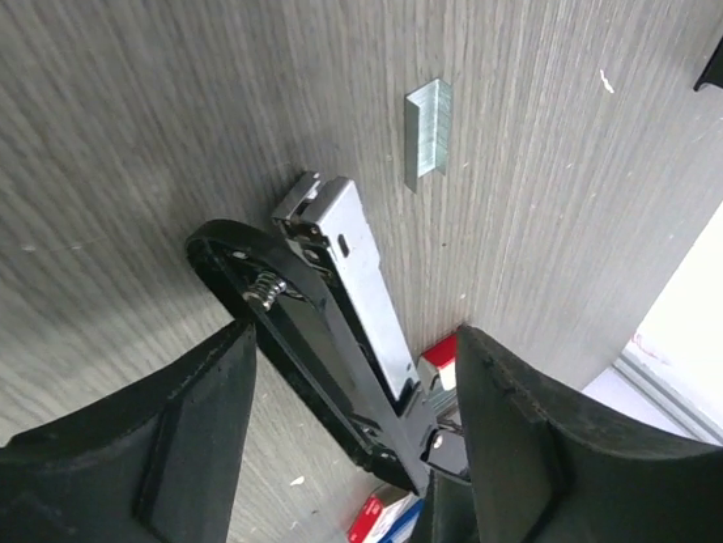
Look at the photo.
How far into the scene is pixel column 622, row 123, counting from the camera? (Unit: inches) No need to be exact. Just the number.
11
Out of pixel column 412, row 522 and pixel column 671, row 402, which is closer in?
pixel column 412, row 522
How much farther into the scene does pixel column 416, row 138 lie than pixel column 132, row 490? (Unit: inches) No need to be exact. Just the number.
4
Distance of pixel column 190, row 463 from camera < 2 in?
No.
